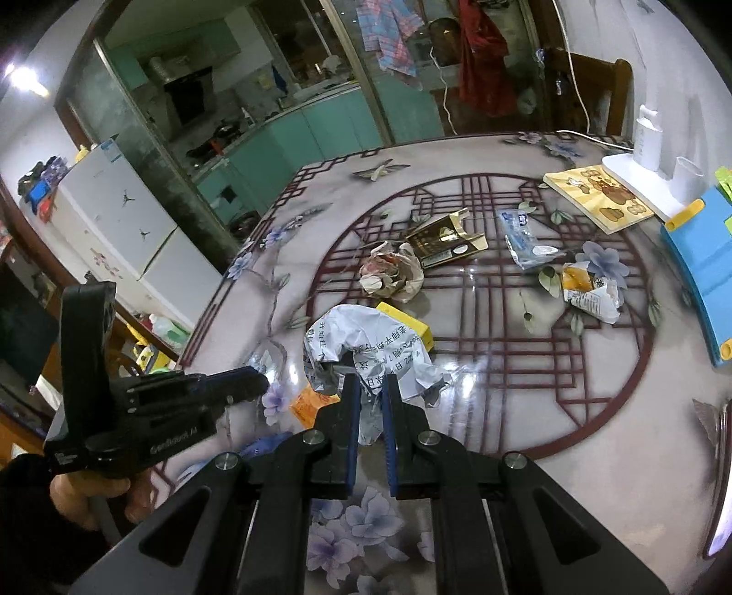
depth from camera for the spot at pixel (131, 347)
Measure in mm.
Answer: 1663 mm
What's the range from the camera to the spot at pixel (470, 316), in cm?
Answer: 27.1 cm
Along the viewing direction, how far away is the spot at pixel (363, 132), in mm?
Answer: 2281 mm
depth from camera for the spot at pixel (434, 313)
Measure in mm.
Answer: 288 mm
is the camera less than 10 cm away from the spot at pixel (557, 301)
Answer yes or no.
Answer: no
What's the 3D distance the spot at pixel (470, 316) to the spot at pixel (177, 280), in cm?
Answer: 186.0 cm
